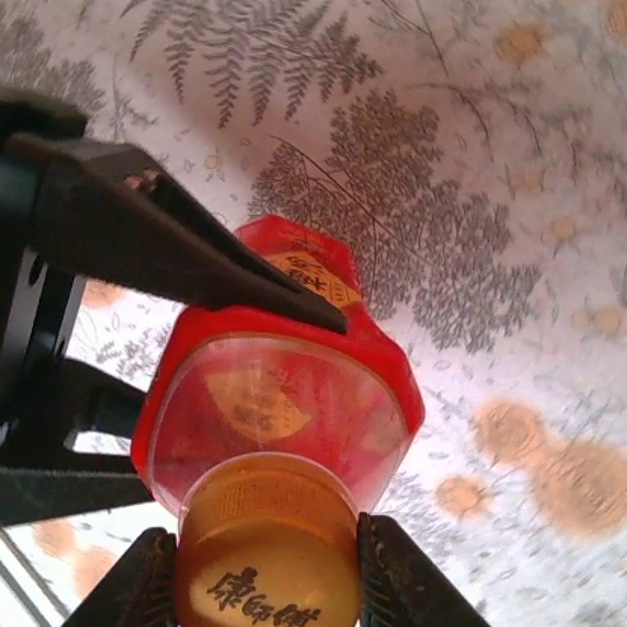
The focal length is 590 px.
Vertical direction in the photo, the gold-orange cap at [266, 576] to the slim bottle: up.
the gold-orange cap at [266, 576] is the destination; in depth from the camera, the slim bottle goes closer
